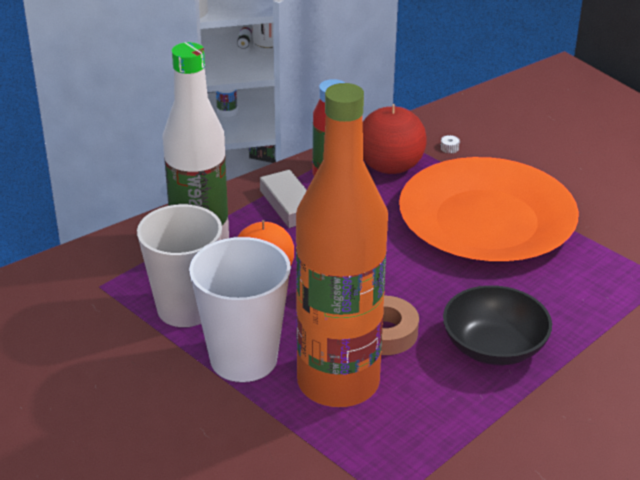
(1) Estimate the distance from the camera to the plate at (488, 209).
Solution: 133.5 cm
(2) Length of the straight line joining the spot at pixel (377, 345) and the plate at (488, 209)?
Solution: 31.3 cm
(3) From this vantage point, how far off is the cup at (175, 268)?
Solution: 112.9 cm
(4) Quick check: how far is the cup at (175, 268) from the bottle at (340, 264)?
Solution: 19.6 cm
